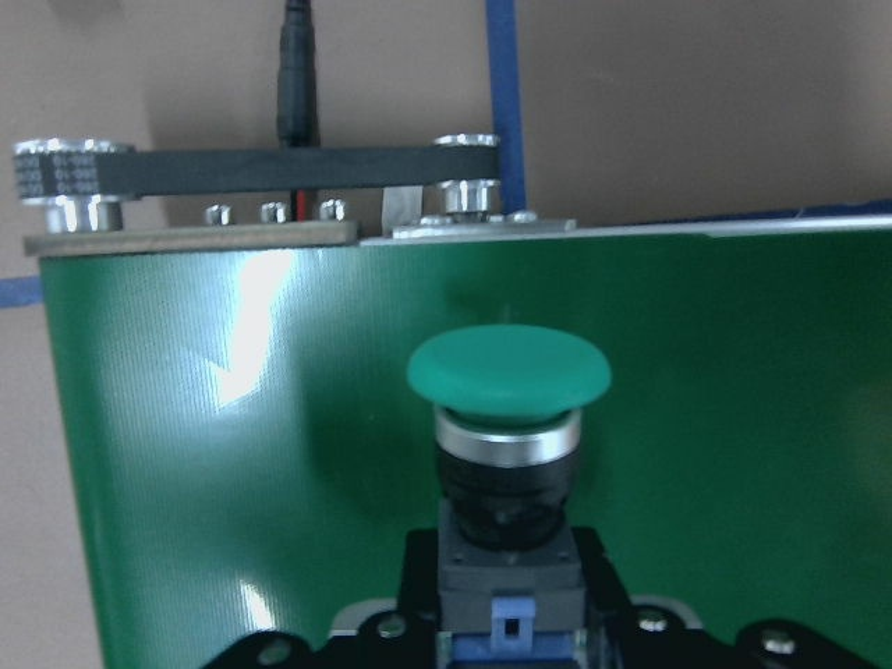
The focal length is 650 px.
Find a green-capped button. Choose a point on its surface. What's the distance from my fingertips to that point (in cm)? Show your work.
Where the fingertips would meet: pixel (500, 568), depth: about 16.0 cm
Green-capped button: pixel (512, 375), depth: about 12.8 cm
Forward = object depth - fingertip depth = 12.8 - 16.0 = -3.2 cm
Right of the fingertips: about 0.0 cm
Down from the fingertips: about -5.0 cm
Straight-line distance = sqrt(forward^2 + right^2 + down^2) = sqrt((-3.2)^2 + 0.0^2 + (-5.0)^2) = 5.9 cm
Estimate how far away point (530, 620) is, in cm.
12.8
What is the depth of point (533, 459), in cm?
12.5
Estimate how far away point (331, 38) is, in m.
0.218
